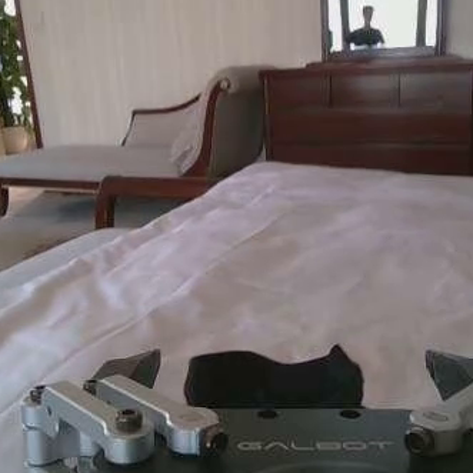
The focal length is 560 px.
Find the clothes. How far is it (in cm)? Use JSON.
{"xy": [246, 379], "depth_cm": 42.2}
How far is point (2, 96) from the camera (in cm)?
516.4
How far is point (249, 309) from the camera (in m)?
0.691
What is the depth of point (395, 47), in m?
3.157
